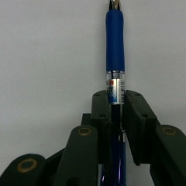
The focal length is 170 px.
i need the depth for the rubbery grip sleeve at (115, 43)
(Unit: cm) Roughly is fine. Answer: 9 centimetres.
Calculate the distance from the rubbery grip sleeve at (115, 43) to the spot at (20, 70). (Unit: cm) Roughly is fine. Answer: 7 centimetres.
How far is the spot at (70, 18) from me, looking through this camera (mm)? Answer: 120 millimetres.
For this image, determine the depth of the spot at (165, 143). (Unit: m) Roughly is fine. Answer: 0.06 metres.
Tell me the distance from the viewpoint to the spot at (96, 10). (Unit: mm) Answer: 119 millimetres.
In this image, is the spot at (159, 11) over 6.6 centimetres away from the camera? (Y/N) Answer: Y.
